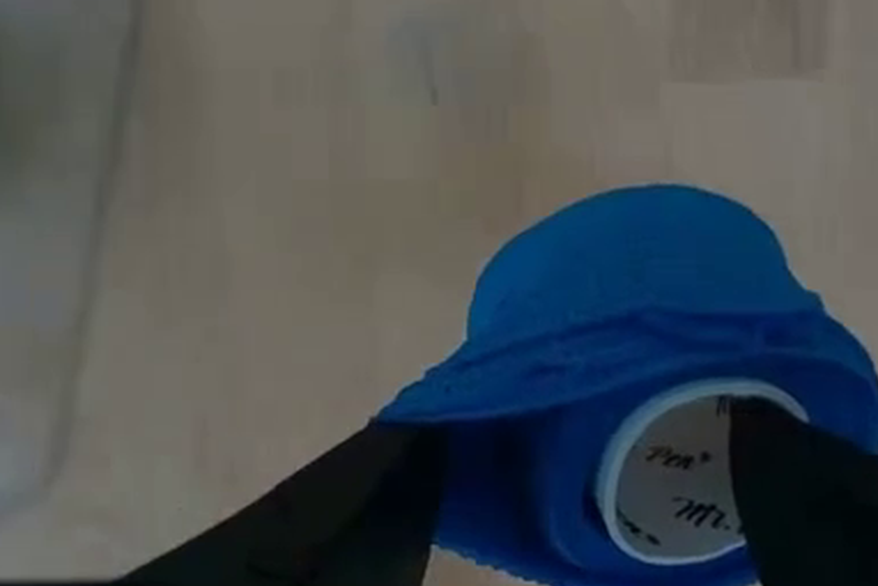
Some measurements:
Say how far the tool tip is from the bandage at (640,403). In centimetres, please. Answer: 1.8 centimetres.
